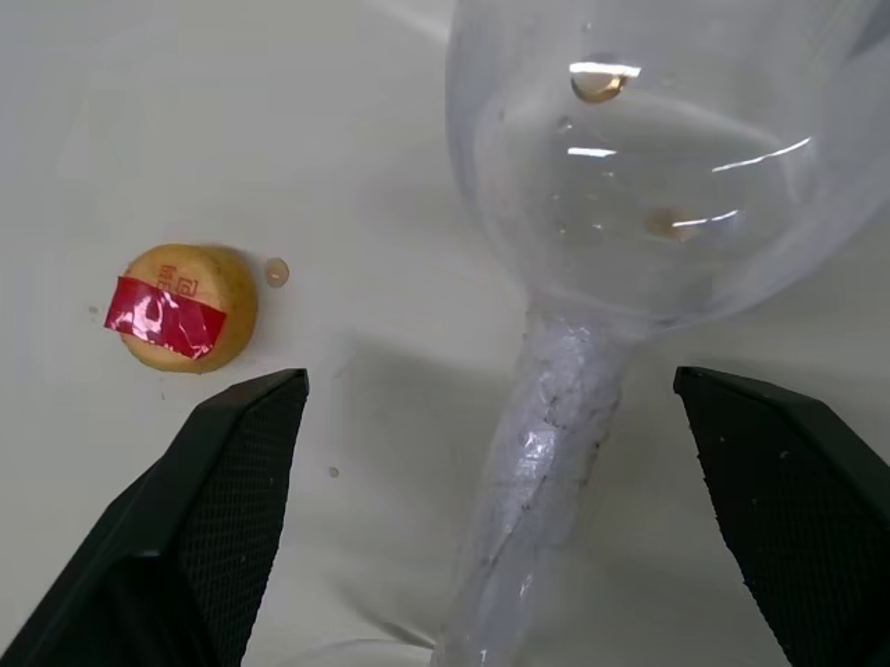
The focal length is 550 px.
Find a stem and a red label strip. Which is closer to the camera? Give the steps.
Stem: at (551, 434), depth ≈ 10.1 cm
Red label strip: at (162, 318), depth ≈ 13.1 cm
Depths: 10.1 < 13.1
Closer: stem
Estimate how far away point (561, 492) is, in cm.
10.1
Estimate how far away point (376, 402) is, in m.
0.13
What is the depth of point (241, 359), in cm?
13.9
